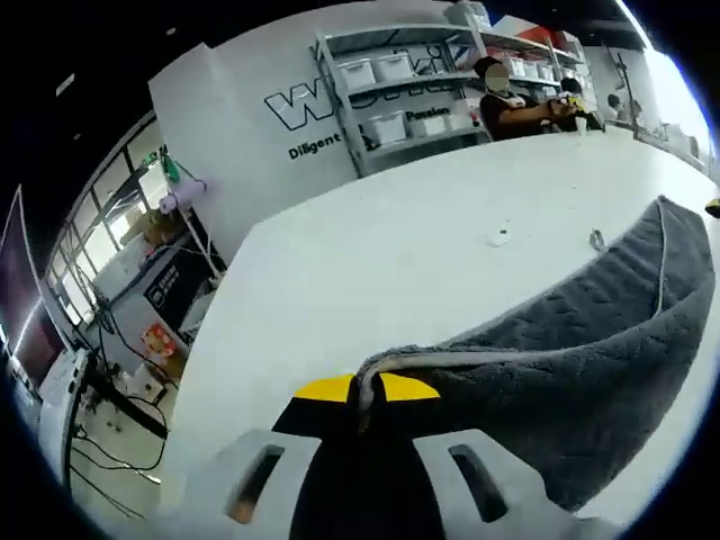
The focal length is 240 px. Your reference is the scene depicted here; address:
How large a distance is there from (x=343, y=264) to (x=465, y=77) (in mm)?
2244

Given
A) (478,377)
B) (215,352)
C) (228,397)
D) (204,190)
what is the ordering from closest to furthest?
1. (478,377)
2. (228,397)
3. (215,352)
4. (204,190)

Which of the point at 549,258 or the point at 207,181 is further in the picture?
the point at 207,181

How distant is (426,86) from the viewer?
2001mm

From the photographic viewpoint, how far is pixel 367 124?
81.57 inches

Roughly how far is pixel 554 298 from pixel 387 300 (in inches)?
6.41

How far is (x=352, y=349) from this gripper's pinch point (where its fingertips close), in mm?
85

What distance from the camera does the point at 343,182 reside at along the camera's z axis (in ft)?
7.745

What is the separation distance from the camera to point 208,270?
2017 mm

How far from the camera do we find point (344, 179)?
234.7 cm

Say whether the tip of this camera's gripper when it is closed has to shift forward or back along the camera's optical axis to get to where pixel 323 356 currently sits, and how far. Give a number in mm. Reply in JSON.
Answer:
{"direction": "forward", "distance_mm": 86}

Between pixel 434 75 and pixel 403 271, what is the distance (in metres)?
2.077

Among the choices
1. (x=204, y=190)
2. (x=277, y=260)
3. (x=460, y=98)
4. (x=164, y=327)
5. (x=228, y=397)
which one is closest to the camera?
(x=228, y=397)

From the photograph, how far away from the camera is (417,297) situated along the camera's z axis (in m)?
0.235

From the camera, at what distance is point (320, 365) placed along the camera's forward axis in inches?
7.94

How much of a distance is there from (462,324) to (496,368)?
0.085 meters

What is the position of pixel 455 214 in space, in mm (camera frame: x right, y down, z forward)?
(145, -89, 354)

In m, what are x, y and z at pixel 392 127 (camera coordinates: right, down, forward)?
(0.242, -1.233, 1.794)

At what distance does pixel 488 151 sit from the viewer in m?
0.666

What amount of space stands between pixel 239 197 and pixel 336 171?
40.62 inches

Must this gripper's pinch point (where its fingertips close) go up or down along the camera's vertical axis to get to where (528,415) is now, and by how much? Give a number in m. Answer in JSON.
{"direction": "down", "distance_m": 0.019}

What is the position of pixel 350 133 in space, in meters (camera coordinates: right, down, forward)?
(-0.135, -1.351, 2.081)

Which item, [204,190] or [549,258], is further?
[204,190]

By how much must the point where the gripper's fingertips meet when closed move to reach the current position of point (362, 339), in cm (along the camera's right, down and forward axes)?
(0.1, 1.3, 8.9)

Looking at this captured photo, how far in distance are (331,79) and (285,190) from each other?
4.005 ft

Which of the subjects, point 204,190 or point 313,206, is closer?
point 313,206

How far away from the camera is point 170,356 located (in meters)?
1.232
